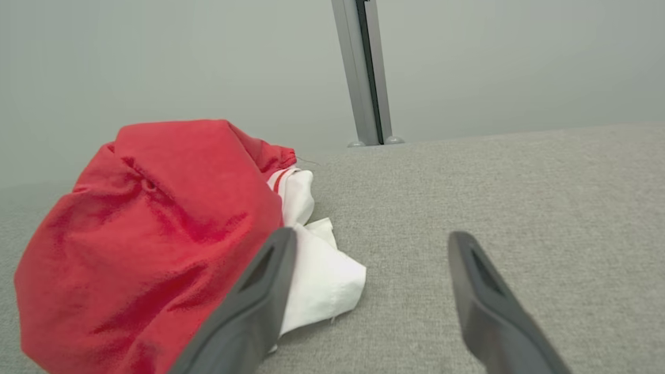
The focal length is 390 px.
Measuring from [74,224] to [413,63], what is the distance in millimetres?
558

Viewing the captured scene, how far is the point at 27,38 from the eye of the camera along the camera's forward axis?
765mm

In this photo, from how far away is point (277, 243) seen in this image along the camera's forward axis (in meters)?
0.100

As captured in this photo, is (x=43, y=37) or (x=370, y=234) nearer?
(x=370, y=234)

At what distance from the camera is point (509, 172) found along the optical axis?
0.301 metres

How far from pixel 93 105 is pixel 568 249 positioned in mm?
869

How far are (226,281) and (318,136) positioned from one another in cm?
58.1

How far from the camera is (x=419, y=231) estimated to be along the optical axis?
0.834ft

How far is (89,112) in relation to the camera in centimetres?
82.3

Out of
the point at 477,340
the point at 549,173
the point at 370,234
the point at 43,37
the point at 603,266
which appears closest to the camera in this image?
the point at 477,340

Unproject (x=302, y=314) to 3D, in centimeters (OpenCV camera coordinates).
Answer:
(-1.5, 6.4, 19.2)

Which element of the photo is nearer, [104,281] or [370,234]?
[104,281]

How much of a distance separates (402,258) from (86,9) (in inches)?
29.18

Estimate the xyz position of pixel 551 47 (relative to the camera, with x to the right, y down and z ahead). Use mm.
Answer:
(331, -213, 570)

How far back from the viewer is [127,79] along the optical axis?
2.507 ft

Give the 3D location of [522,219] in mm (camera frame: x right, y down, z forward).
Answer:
(126, 21, 244)

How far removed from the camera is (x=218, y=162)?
20.8 centimetres

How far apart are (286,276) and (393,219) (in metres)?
0.187

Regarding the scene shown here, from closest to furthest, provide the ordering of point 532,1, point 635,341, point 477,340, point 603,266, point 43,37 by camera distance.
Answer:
point 477,340, point 635,341, point 603,266, point 532,1, point 43,37

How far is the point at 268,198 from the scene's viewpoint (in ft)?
0.687

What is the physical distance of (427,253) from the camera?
0.233 m

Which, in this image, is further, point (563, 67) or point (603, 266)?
point (563, 67)

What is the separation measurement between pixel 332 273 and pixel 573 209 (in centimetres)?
16.9
